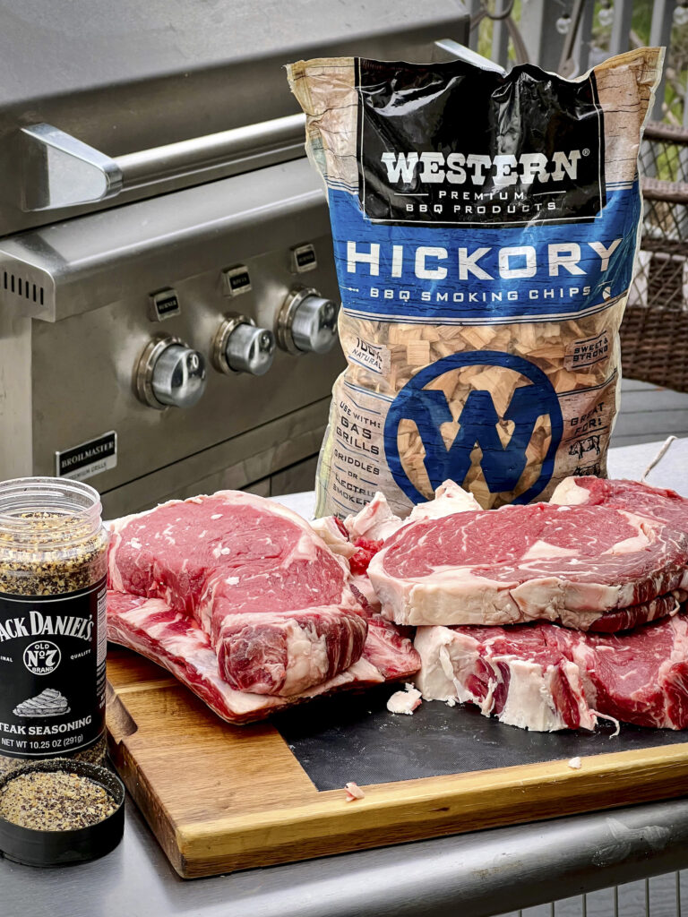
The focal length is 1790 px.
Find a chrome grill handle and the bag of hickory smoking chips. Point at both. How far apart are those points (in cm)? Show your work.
Chrome grill handle: pixel (114, 175), depth ≈ 141.7 cm
Bag of hickory smoking chips: pixel (475, 271), depth ≈ 128.8 cm
Gap across the image ≈ 29.0 cm
Depth gap = 141.7 - 128.8 = 12.9 cm
Total distance = √(gap across the image² + depth gap²) = √(29.0² + 12.9²) = 31.7 cm
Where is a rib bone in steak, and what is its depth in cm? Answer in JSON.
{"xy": [203, 667], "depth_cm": 109.5}
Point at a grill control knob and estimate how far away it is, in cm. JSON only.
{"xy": [169, 374], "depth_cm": 158.3}
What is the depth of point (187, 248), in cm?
157.8
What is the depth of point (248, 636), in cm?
107.2
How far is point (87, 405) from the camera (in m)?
1.556
